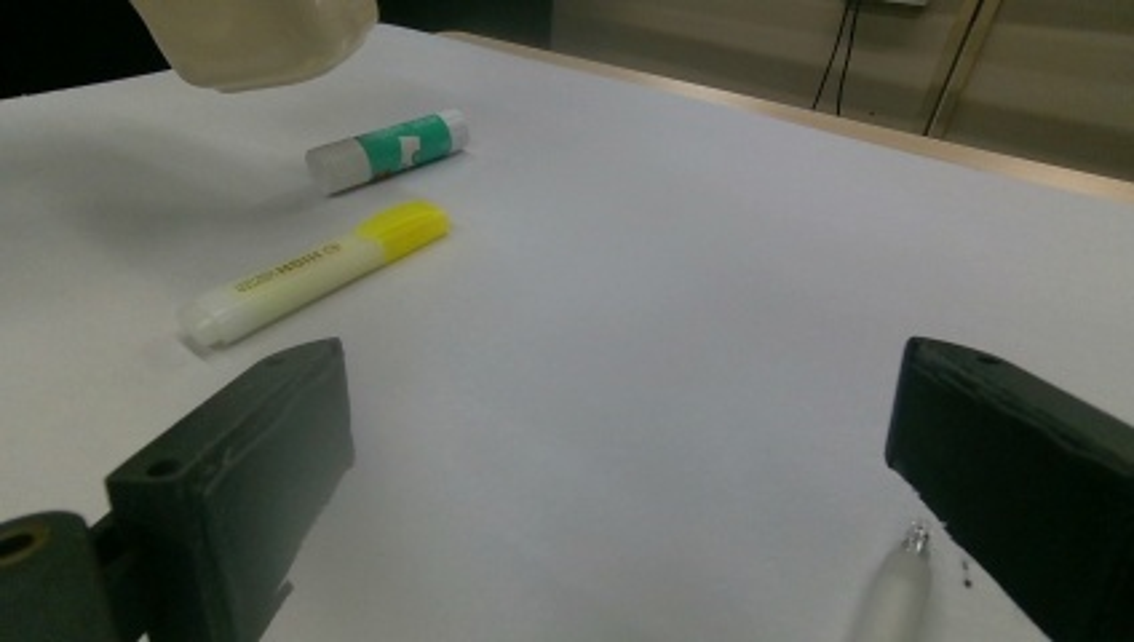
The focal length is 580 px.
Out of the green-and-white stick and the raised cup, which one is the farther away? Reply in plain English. It would be the green-and-white stick.
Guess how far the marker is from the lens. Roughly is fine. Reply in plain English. 24 centimetres from the camera.
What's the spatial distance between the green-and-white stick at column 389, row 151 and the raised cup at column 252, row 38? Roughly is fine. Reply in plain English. The distance is about 10 centimetres.
